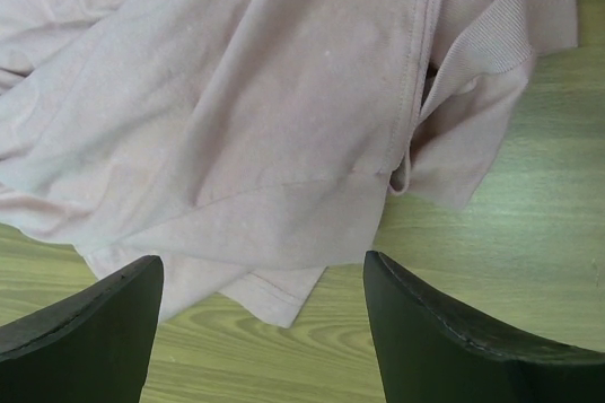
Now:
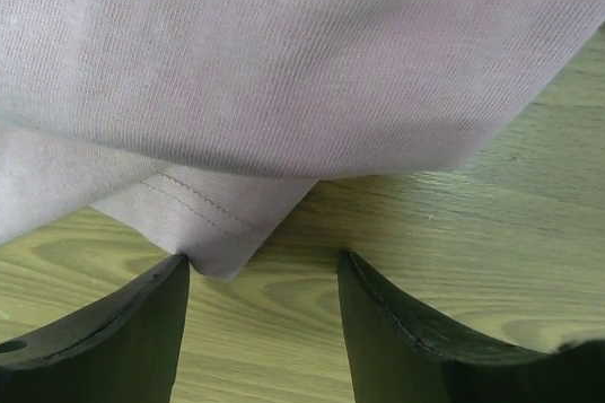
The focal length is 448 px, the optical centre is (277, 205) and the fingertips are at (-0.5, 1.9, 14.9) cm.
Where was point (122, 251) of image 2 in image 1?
[234, 315]
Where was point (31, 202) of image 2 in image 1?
[193, 290]
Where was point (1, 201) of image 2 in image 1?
[180, 291]
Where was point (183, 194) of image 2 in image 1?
[261, 283]
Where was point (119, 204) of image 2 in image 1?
[232, 291]
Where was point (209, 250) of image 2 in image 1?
[275, 311]
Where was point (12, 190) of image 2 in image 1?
[186, 285]
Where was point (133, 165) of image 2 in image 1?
[238, 269]
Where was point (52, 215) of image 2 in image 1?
[202, 296]
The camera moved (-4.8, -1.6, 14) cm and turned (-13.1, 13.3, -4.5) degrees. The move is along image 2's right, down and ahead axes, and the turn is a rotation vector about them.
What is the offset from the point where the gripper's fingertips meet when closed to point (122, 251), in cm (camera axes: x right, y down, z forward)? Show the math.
In image 1: (234, 315)
Lens distortion: small
With the camera's turn undone = (234, 315) rotated by (13.1, -13.3, 4.5) degrees = (122, 205)
Parallax in y = 205 − 251 = -46 px
Pixels from centre = 205 − 205 = 0 px
Depth = (focal length × move down − pixels from centre × move ahead) / parallax = (448 × (-1.6) − 0 × 14) / (-46) = (-716.8 − 0) / (-46) = -716.8 / (-46) = 15.6 cm
Right of the camera = (x − centre x) × depth / focal length = (122 − 277) × 15.6 / 448 = -5.4 cm
Down from the camera = (y − centre y) × depth / focal length = (251 − 205) × 15.6 / 448 = 1.6 cm
Offset = (right, down, depth) − fingertips = (-5.4, 1.6, 15.6) − (-0.5, 1.9, 14.9) = (-4.9, -0.3, 0.7) cm
Between the fingers? maybe
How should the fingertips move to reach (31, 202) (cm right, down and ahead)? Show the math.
In image 1: (193, 290)
Lens distortion: small
With the camera's turn undone = (193, 290) rotated by (13.1, -13.3, 4.5) degrees = (77, 177)
Parallax in x = 77 − 31 = 46 px
Pixels from centre = 77 − 277 = -200 px
Depth = (focal length × move right − pixels from centre × move ahead) / parallax = (448 × (-4.8) − (-200) × 14) / 46 = (-2150.4 − (-2800)) / 46 = 649.6 / 46 = 14.1 cm
Right of the camera ≈ -7.9 cm
Down from the camera ≈ -0.1 cm
Offset = (right, down, depth) − fingertips = (-7.9, -0.1, 14.1) − (-0.5, 1.9, 14.9) = (-7.4, -2.0, -0.8) cm
Between the fingers? no
